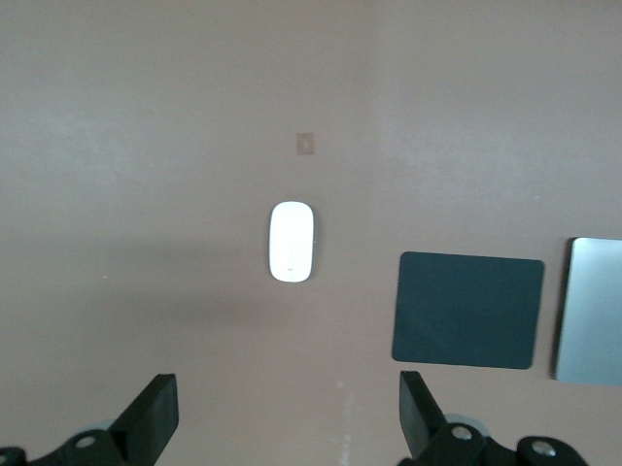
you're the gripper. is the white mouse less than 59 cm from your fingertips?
yes
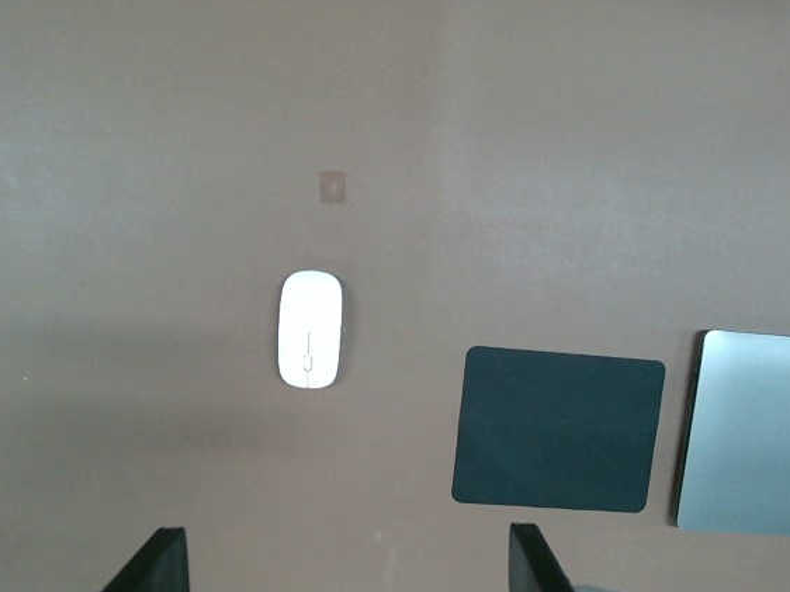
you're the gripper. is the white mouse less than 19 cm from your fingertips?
no
